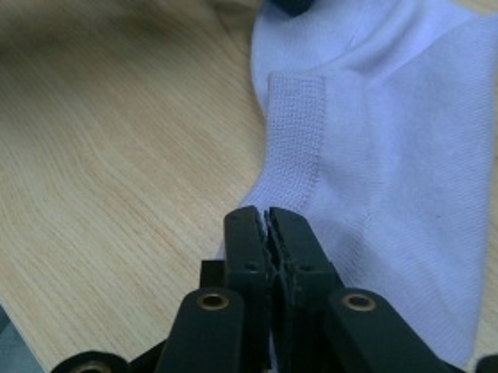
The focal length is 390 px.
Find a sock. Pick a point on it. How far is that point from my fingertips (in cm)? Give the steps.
Where the fingertips would meet: at (258, 236), depth ≈ 11.2 cm
Sock: at (373, 70), depth ≈ 12.8 cm
Ahead = object depth − fingertip depth = 12.8 − 11.2 = 1.6 cm
Right of the fingertips ≈ 3.9 cm
Down from the fingertips ≈ -5.4 cm
Straight-line distance = √(ahead² + right² + down²) = √(1.6² + 3.9² + (-5.4)²) = 6.9 cm
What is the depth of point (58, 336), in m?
0.116
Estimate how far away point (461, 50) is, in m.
0.116
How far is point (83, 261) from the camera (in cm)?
12.4
